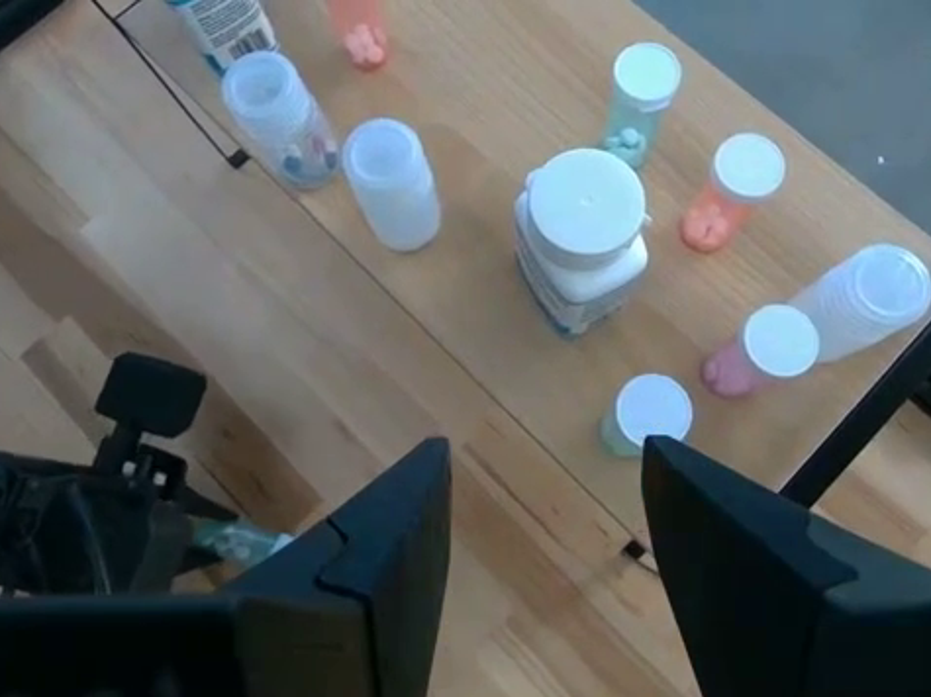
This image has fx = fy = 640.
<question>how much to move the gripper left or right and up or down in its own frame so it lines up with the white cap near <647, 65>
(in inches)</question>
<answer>Right by 1.9 in, up by 2.9 in.</answer>
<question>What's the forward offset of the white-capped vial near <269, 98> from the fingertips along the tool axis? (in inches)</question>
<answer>7.0 in.</answer>
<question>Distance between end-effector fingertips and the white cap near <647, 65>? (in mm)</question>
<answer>195 mm.</answer>
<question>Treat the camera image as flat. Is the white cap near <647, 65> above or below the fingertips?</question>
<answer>Above.</answer>
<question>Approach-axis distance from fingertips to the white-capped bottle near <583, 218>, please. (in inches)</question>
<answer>4.6 in.</answer>
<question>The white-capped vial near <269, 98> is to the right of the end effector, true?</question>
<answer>No.</answer>
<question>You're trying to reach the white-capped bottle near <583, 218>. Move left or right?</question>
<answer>Right.</answer>
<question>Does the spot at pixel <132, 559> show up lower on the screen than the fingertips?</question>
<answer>Yes.</answer>
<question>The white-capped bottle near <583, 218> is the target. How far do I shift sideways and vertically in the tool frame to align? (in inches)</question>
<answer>Right by 0.7 in, up by 0.9 in.</answer>
